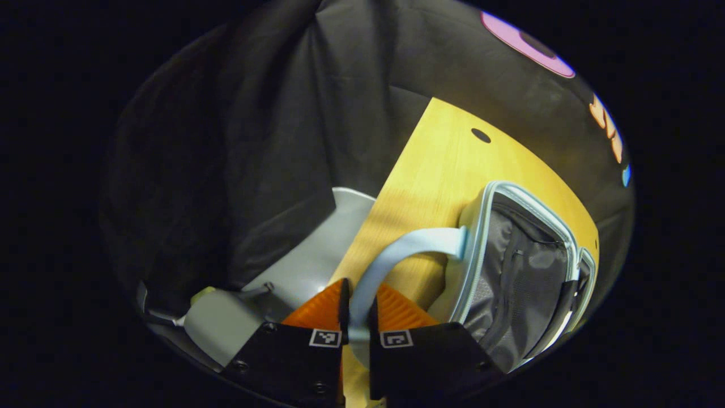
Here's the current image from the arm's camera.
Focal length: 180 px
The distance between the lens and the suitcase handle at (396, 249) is 5.2 in.
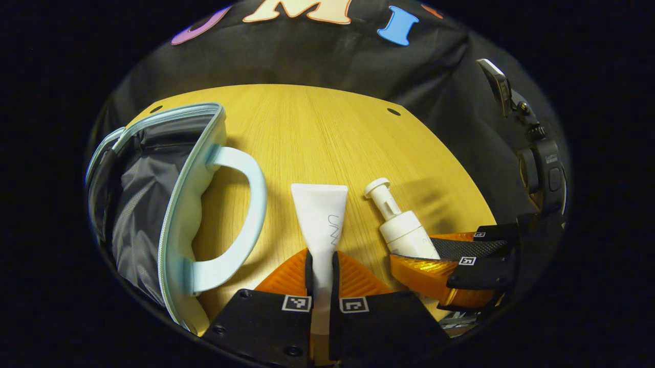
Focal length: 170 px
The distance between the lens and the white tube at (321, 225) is 5.5 in.
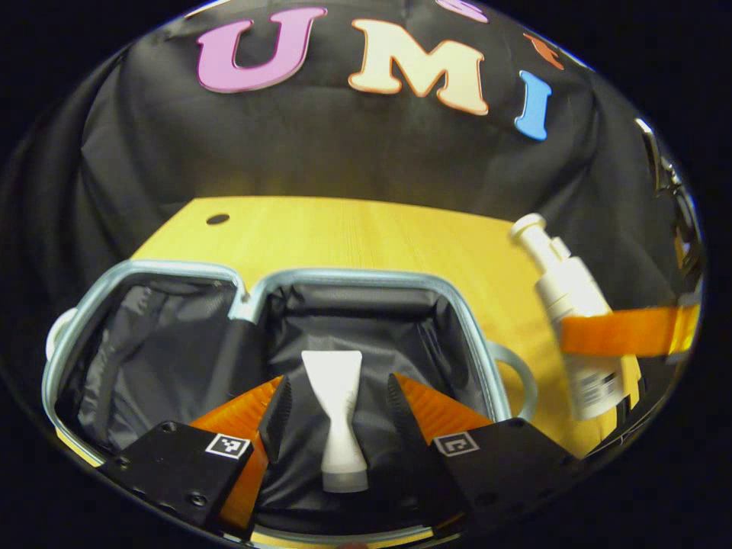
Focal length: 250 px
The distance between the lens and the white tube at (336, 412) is 7.4 in.
